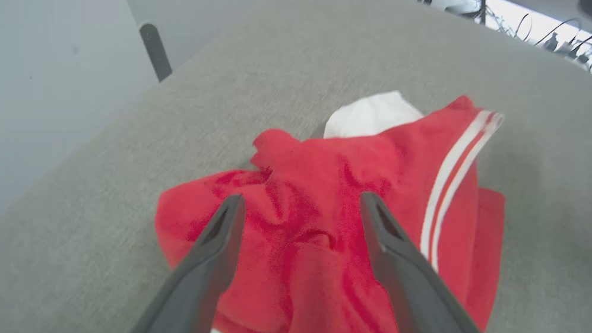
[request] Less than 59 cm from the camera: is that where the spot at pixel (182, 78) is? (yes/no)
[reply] yes
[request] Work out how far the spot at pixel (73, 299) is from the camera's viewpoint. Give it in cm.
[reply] 17.1 cm
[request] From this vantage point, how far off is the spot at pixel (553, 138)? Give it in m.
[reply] 0.272 m
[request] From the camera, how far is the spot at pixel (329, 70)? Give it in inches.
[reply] 12.1 in
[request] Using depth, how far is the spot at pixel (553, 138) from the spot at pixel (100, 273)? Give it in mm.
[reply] 395 mm
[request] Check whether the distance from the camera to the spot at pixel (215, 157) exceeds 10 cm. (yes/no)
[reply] yes
